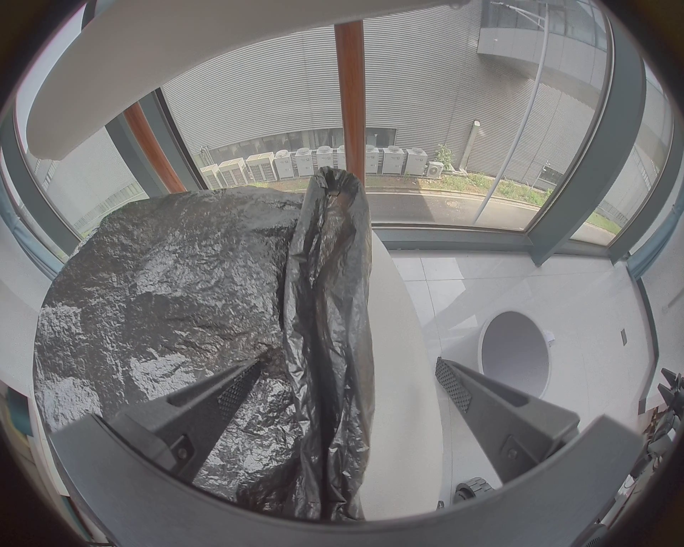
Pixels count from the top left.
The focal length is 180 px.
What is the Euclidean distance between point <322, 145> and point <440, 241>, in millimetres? 531 mm or so.
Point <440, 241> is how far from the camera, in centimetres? About 65.3 cm.
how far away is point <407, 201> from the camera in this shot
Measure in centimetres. Close to 58.6 cm.
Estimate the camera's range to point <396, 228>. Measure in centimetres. Depth: 68.5 cm.
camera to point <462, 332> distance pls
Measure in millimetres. Roughly 527 mm from the viewpoint.
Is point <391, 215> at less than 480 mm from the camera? No.
